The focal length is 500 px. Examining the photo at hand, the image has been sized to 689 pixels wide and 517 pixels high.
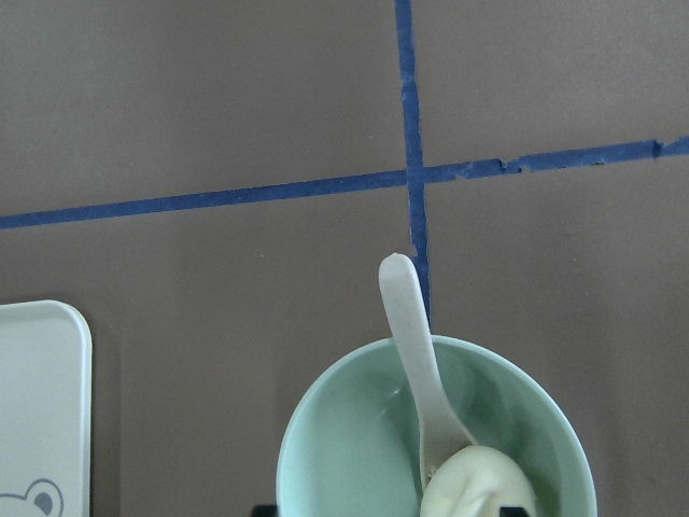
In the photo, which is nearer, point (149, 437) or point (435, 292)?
point (435, 292)

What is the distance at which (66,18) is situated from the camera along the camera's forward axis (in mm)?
388

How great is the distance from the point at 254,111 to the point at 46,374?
0.751 feet

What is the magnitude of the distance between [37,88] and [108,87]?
0.221 feet

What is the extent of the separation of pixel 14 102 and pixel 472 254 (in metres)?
0.37

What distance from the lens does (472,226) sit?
0.929ft

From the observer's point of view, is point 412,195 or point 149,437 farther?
point 149,437

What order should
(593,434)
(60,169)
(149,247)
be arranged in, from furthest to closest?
(60,169) > (149,247) > (593,434)

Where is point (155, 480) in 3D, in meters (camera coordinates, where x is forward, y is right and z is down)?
(0.312, -0.119, 0.141)

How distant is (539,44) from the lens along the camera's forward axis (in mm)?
287

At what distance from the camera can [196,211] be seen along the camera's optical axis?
33.1cm

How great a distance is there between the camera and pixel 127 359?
329mm

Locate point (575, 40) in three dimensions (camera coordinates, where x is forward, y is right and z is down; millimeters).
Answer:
(283, 131, -123)

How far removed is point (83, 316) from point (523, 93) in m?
0.32

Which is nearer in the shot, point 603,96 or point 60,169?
point 603,96

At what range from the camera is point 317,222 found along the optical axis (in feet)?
1.01

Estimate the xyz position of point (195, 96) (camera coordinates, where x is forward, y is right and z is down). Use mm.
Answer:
(344, -104, -111)

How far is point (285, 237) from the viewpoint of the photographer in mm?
312

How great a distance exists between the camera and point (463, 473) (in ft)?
0.75

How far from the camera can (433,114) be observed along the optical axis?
0.978ft

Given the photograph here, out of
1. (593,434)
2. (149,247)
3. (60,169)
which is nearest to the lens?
(593,434)

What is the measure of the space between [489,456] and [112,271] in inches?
10.45

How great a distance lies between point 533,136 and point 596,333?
0.370 ft
